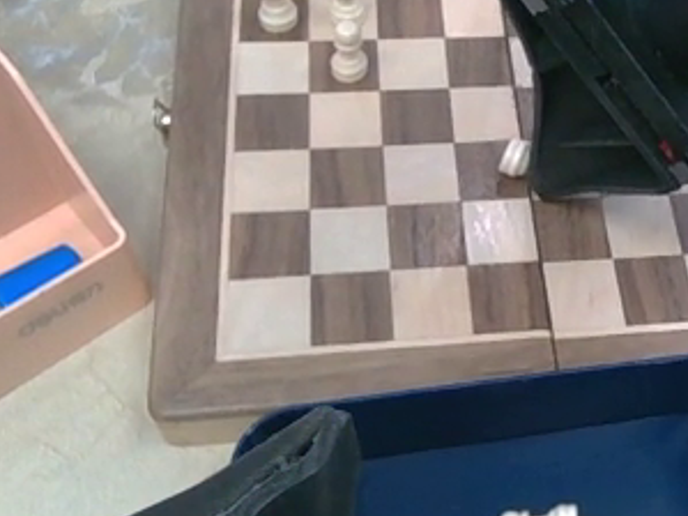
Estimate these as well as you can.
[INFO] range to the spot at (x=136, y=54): 49.0 cm
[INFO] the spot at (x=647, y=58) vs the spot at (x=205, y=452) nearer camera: The spot at (x=647, y=58)
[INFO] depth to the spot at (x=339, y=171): 41.5 cm
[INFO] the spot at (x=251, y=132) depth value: 42.9 cm
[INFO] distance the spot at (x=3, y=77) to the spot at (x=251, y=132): 9.4 cm
